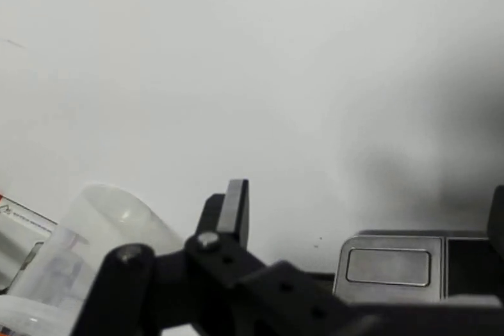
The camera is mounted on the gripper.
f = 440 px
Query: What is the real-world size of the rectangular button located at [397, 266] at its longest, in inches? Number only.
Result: 2.3
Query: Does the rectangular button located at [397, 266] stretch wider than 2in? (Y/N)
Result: N
